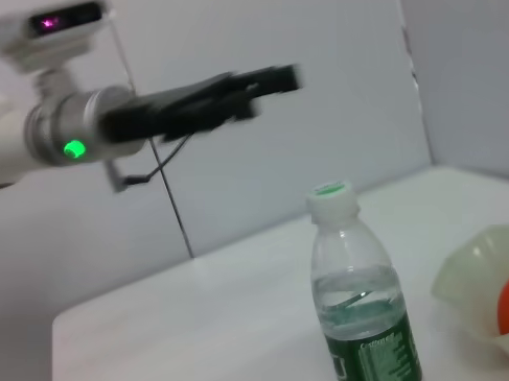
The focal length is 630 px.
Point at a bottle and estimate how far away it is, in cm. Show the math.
Pixel: (360, 302)
Edge pixels: (319, 319), (403, 296)
Size in the image = sqrt((403 - 319)^2 + (319 - 296)^2) = 87 px
Physical size: about 5.8 cm
Depth = focal length * physical size / size in the image = 630 * 5.8 / 87 = 42.0 cm
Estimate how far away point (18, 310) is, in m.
0.788
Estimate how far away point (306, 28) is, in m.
0.876
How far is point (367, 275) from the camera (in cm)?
41.1
